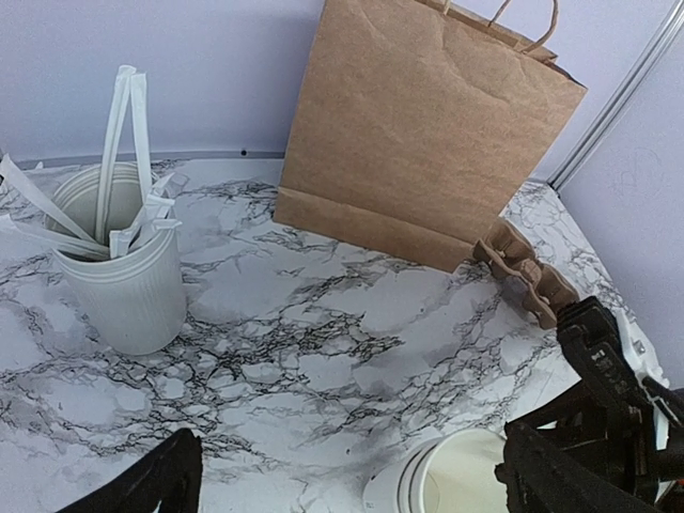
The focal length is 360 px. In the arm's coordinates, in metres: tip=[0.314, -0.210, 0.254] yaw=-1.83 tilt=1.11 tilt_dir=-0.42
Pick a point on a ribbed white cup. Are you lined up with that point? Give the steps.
Ribbed white cup: pixel (123, 284)
Going straight down, the gripper lands at: (271, 483)
Gap right in the image ≈ -0.132 m
Gap up in the image ≈ 0.110 m
Image right, in the arm's axes = (cos(yaw), sin(yaw)) = (cos(-1.83), sin(-1.83)) = (-0.256, -0.967)
Image up, in the arm's axes = (-sin(yaw), cos(yaw)) = (0.967, -0.256)
Move = gap right · image right + gap up · image up = -0.132 · (-0.256, -0.967) + 0.110 · (0.967, -0.256) = (0.140, 0.099) m
New position = tip + move = (0.314, -0.210) + (0.140, 0.099) = (0.454, -0.111) m
Distance to move = √(0.140² + 0.099²) = 0.171 m
Lined up (within 0.02 m)? 0.171 ≥ 0.02, so no
